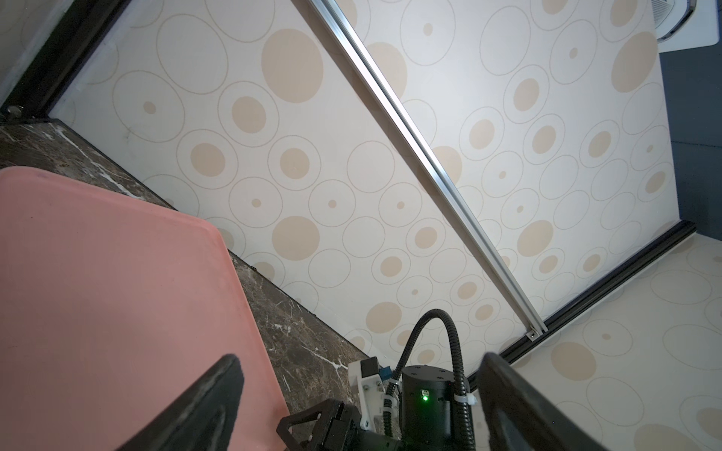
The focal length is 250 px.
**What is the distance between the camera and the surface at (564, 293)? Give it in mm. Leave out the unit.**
790

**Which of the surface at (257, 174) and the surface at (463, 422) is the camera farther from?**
surface at (257, 174)

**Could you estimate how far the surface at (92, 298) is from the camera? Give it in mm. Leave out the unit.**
269

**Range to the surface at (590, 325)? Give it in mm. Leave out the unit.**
762

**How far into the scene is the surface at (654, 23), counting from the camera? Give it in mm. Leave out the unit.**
516

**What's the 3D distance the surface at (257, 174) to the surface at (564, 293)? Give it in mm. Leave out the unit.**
943

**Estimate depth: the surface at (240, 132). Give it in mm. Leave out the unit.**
469

